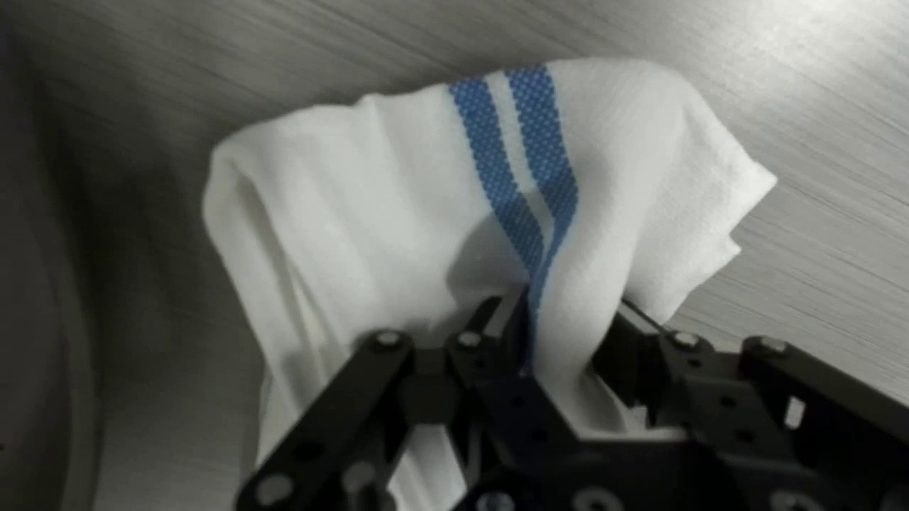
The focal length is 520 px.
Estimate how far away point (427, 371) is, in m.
0.115
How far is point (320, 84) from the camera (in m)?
0.142
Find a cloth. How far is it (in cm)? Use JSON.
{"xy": [557, 176], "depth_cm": 14.0}
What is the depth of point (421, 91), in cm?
13.5
